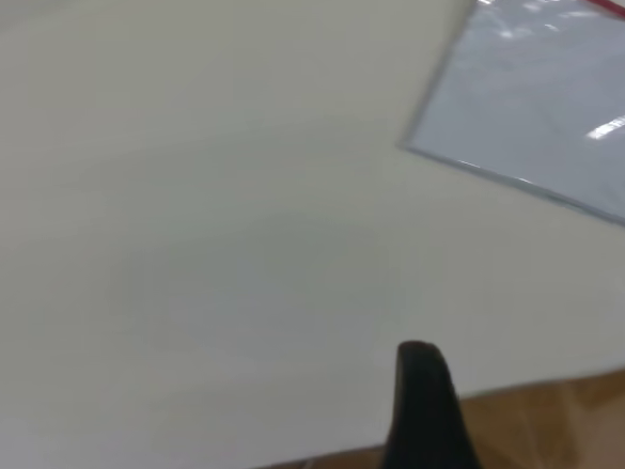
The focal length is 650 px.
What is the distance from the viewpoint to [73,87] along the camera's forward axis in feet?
1.95

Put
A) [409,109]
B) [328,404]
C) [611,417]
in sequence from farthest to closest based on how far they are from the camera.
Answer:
[611,417], [409,109], [328,404]

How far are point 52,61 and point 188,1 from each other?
0.14 metres

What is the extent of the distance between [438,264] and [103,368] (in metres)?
0.27

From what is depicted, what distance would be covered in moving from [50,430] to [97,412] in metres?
0.03

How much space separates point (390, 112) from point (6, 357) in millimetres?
368

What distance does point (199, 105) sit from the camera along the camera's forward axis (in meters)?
0.58

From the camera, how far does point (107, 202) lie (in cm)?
54.5

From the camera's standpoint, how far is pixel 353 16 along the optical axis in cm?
62.5

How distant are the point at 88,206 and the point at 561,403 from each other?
87.7 centimetres

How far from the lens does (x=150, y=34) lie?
61.7 centimetres

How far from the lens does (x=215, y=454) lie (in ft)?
1.51

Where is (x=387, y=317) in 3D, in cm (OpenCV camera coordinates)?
(5.8, 6.4, 50.3)

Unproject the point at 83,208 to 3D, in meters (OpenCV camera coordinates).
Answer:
(-0.188, -0.021, 0.542)

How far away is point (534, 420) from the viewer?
1.12 m

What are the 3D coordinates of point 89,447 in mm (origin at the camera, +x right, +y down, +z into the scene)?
(-157, 150, 464)

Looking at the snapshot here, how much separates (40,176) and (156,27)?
18.1cm

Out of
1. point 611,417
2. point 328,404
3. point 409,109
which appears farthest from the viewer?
point 611,417

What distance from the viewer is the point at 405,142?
0.57 metres

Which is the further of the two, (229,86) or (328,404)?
(229,86)

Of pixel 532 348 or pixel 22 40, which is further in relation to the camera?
pixel 22 40

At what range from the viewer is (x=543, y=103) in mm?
581
